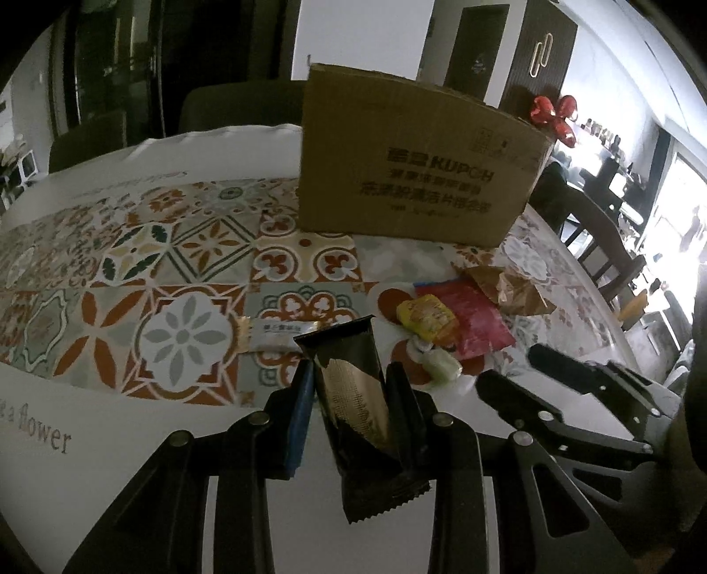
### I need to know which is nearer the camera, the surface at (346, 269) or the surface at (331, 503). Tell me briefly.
The surface at (331, 503) is nearer.

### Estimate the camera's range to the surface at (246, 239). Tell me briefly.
Roughly 9.3 in.

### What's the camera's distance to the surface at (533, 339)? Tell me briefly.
8.2 in, roughly.

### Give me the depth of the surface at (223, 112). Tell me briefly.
The surface at (223, 112) sits about 18.5 in away.

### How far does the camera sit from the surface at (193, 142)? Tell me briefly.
Close to 16.3 in.

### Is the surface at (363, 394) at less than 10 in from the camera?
yes

